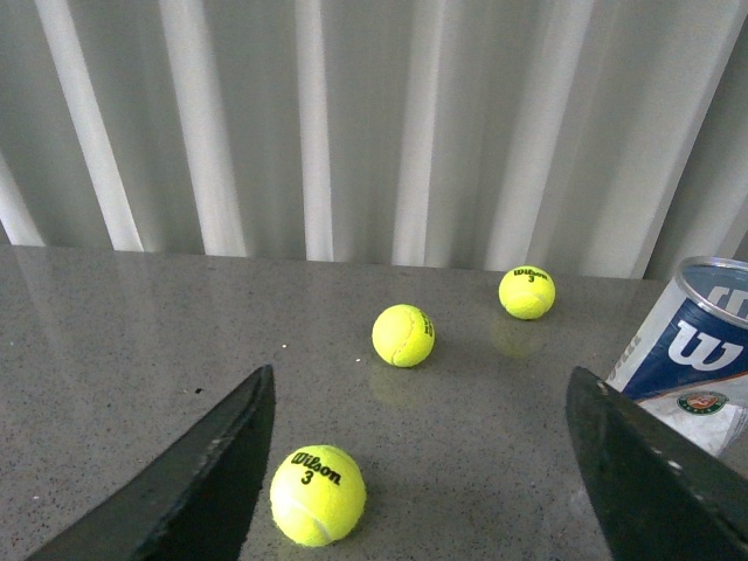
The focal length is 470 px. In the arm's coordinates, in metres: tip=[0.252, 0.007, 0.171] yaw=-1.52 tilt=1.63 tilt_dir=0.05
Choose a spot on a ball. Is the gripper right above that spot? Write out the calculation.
Ball: at (318, 490)
Going straight down, the gripper lands: below the image
Offset right in the image ≈ -0.039 m
Offset up in the image ≈ 0.139 m
Image right, in the arm's axes = (cos(yaw), sin(yaw)) = (cos(-1.52), sin(-1.52)) = (0.051, -0.999)
Image up, in the arm's axes = (-sin(yaw), cos(yaw)) = (0.999, 0.051)
Move = offset right × image right + offset up × image up = -0.039 × (0.051, -0.999) + 0.139 × (0.999, 0.051) = (0.137, 0.046) m
Goal = tip + move = (0.252, 0.007) + (0.137, 0.046) = (0.389, 0.053) m
Length of the move = √(0.137² + 0.046²) = 0.145 m
Lined up (within 0.02 m)? 0.145 ≥ 0.02, so no
